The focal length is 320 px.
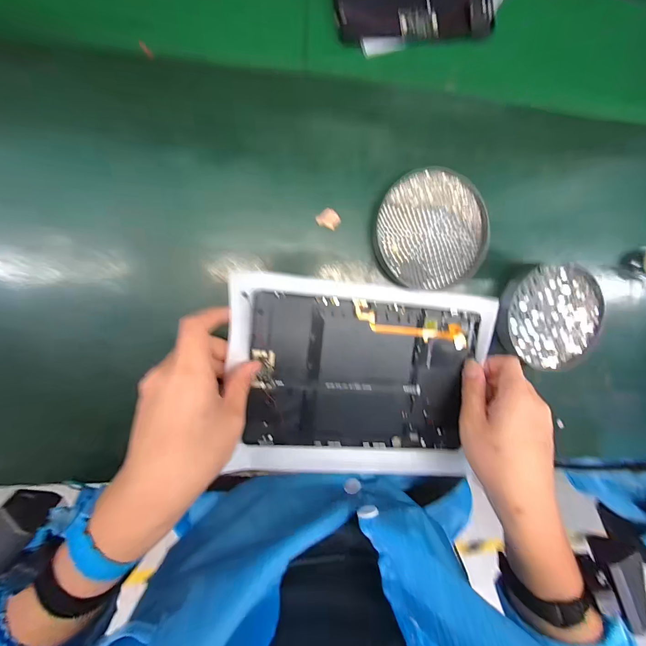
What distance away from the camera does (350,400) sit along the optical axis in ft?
1.11

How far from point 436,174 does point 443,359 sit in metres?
0.19

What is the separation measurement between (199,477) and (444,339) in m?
0.26

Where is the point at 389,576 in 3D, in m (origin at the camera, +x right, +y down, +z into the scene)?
(0.058, 0.221, 0.283)

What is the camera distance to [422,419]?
35.2 cm

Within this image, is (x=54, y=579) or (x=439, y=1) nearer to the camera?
(x=54, y=579)

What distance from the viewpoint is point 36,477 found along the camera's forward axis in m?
0.43

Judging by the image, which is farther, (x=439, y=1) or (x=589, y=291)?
(x=589, y=291)

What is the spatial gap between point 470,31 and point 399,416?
0.40m

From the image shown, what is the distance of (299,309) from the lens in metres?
0.32

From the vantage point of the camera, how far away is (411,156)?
1.020ft

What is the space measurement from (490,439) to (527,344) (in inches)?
5.02

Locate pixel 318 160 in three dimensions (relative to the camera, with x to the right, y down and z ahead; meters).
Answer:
(-0.004, -0.154, 0.301)

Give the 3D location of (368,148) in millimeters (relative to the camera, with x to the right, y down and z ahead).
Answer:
(44, -167, 303)

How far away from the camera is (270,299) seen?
1.025 feet

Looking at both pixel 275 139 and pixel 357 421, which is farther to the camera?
pixel 357 421

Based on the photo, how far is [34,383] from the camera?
0.40 metres

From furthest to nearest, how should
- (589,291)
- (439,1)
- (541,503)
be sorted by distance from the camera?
(589,291) > (439,1) > (541,503)

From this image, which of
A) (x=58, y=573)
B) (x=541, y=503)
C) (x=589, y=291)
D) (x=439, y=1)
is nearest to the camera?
(x=58, y=573)

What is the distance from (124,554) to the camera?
8.52 inches

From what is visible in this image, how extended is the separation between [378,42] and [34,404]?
22.61 inches

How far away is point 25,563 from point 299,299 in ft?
0.88

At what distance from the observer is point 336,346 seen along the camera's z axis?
0.33 meters
